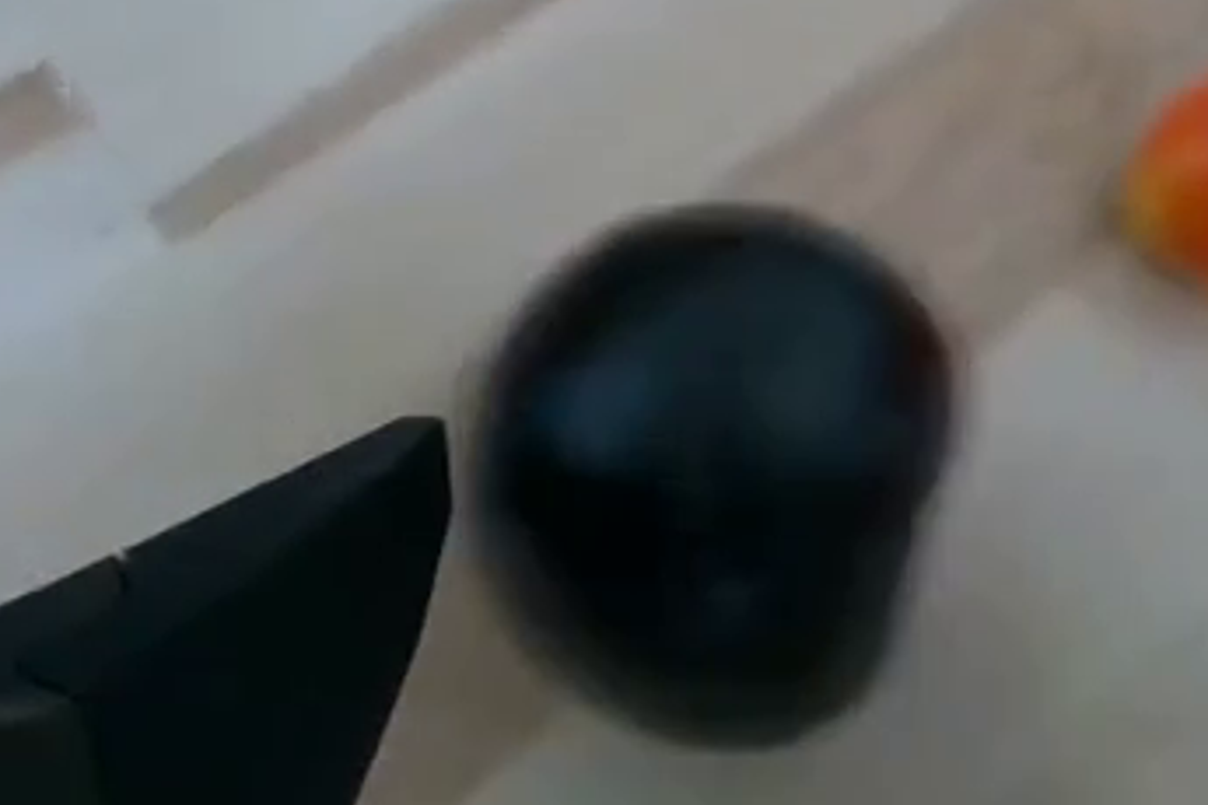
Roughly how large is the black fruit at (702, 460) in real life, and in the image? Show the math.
Real size ≈ 5.3 cm
Edge pixels: (626, 714), (776, 215)
Apparent size = √((776 - 626)² + (714 - 215)²) = 521 px
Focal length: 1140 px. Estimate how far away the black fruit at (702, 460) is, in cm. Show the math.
Distance from the camera = focal length · real size / apparent size = 1140 · 5.3 / 521 = 11.6 cm
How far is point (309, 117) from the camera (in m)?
0.18
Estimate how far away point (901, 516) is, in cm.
11.1
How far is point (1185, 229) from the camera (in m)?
0.16
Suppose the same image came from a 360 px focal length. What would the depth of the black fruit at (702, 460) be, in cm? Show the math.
Distance from the camera = focal length · real size / apparent size = 360 · 5.3 / 521 = 3.7 cm
